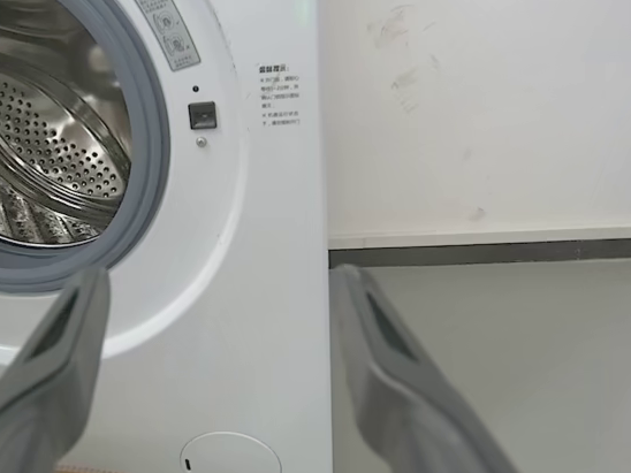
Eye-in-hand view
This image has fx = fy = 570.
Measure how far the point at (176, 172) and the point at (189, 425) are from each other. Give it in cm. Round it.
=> 28
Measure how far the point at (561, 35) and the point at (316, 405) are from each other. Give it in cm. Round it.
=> 77
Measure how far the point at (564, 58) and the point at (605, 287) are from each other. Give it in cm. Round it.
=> 41
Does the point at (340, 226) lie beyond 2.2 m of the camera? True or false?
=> false
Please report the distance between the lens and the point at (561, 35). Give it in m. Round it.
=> 1.01
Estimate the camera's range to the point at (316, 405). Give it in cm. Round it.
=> 59
